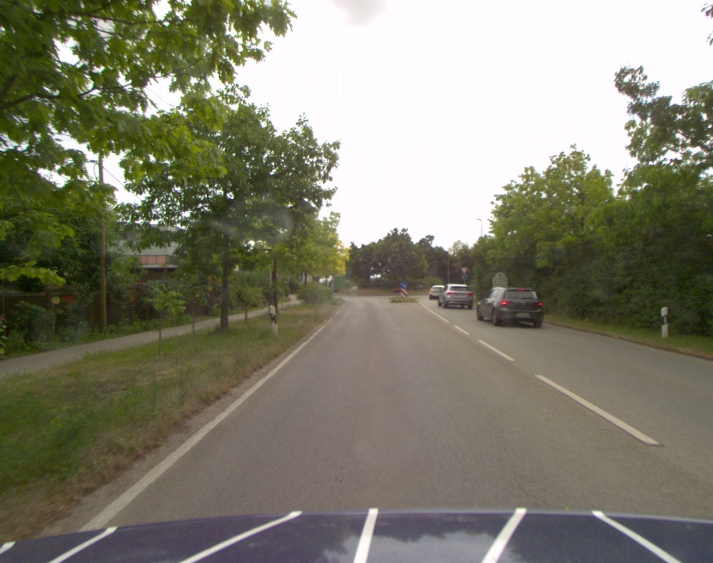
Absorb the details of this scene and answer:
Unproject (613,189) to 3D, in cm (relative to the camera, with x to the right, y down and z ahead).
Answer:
(1094, -387, 1815)

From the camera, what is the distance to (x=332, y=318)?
2161 cm

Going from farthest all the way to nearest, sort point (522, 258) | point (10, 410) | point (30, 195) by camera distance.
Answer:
point (522, 258), point (10, 410), point (30, 195)

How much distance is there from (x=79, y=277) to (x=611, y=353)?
1761cm

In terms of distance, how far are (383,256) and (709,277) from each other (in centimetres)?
5083

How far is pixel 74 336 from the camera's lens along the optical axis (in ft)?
47.6

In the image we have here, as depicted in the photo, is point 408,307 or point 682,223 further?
point 408,307

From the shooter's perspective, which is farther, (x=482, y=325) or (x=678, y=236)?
(x=482, y=325)

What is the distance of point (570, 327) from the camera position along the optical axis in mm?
16967

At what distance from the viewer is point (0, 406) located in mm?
6138

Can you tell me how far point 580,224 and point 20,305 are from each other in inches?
870

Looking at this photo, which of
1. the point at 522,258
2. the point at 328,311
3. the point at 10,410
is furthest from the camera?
the point at 522,258

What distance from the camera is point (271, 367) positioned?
8900 mm

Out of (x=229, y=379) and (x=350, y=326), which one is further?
(x=350, y=326)

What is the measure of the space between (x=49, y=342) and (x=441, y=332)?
1220 centimetres

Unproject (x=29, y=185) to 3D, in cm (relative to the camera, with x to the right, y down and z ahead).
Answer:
(-387, -113, 539)

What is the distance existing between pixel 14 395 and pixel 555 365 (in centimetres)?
989

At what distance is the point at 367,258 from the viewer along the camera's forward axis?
66819 mm

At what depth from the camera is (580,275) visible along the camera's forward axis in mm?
18793

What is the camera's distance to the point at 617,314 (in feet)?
51.9

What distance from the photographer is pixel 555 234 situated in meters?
22.9

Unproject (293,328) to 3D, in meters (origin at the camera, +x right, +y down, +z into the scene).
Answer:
(-2.23, 1.71, 15.91)

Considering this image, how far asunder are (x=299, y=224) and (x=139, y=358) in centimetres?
592
